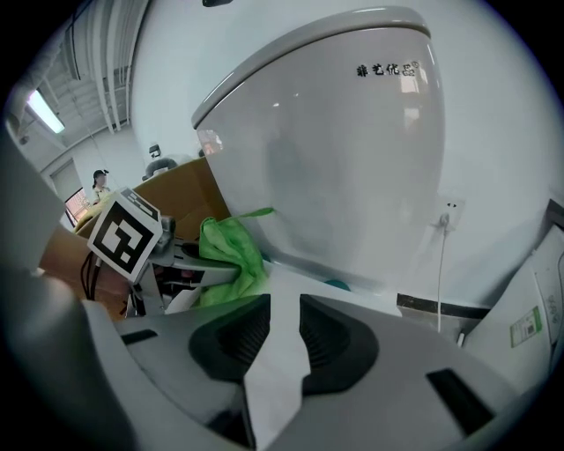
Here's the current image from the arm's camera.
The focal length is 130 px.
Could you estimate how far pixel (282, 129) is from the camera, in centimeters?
12.4 cm.

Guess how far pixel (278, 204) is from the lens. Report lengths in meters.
0.193 m.

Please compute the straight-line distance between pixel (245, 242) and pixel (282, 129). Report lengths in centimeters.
15.4 cm.

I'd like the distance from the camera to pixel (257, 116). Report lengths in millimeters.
127 mm.

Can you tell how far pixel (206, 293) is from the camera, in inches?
6.9 in.

